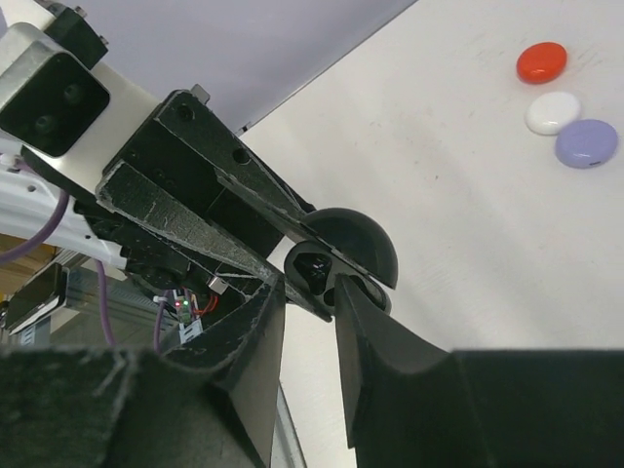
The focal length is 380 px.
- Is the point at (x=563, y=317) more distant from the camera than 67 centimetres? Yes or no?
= no
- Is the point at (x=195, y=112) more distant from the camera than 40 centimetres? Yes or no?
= no
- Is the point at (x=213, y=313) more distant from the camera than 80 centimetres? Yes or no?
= no
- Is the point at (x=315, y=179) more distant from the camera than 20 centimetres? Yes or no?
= yes
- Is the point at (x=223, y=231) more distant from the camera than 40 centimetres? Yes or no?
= no
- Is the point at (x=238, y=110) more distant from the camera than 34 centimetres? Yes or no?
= yes
